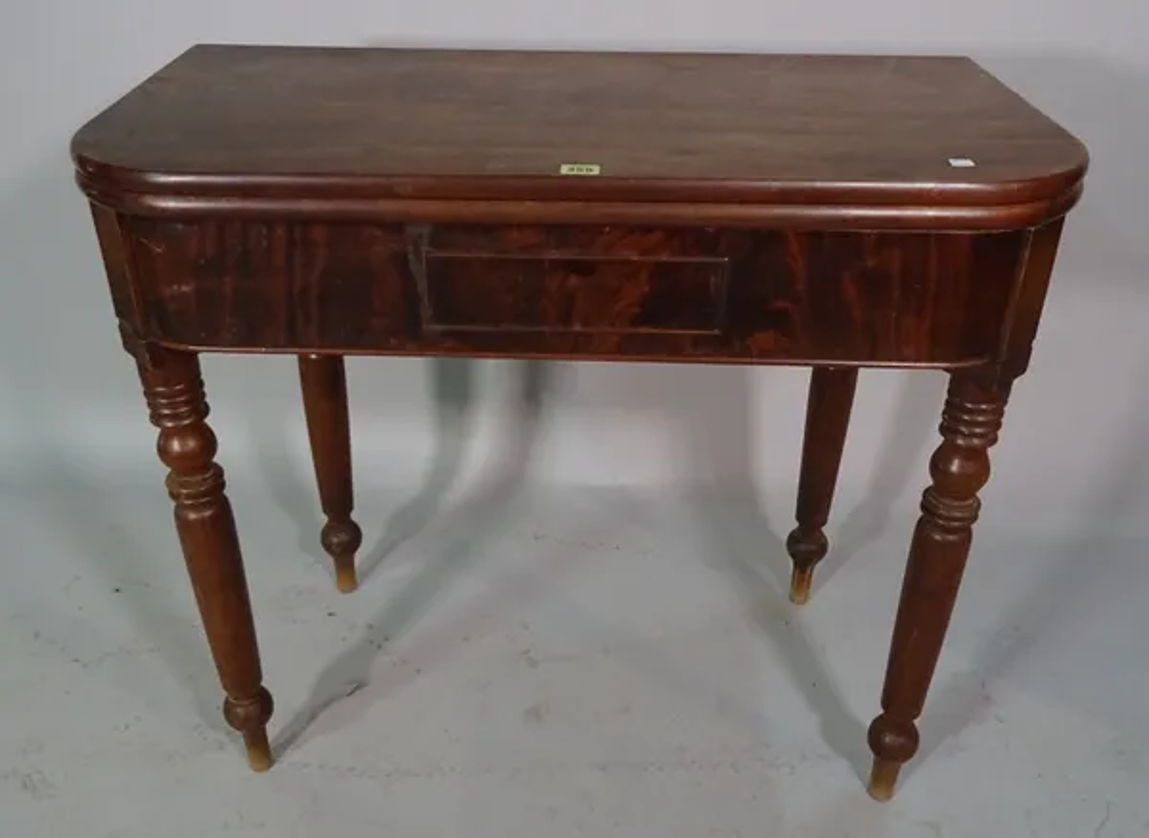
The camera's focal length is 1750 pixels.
Input: If I'm looking through this camera, how far away is the ring turned leg at <207, 538>? (Unit: meters) Return JSON.
Output: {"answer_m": 1.79}
Input: Checking: how far is the mahogany tea table from my camera right now? (Unit: meters) Return JSON.
Output: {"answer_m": 1.59}
Input: Please report the distance between the lens and the table apron. (Unit: meters) Return JSON.
Output: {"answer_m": 1.61}
Input: From where this photo was taken, how far away is the point at <1117, 79>? (Unit: meters) Return JSON.
Output: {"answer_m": 2.15}
Input: The point at <973, 322> is how far from the table apron at <577, 293>? (Unit: meters) Return JSON.
Output: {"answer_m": 0.36}
Input: i need the depth for the point at <31, 2>
(Unit: meters) Return JSON.
Output: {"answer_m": 2.16}
Input: Tell me if the point at <973, 322> is nearer to the camera than 1 meter. Return JSON.
Output: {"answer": false}
Input: distance from camera to the point at <293, 169>? (Unit: meters) Return JSON.
Output: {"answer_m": 1.57}
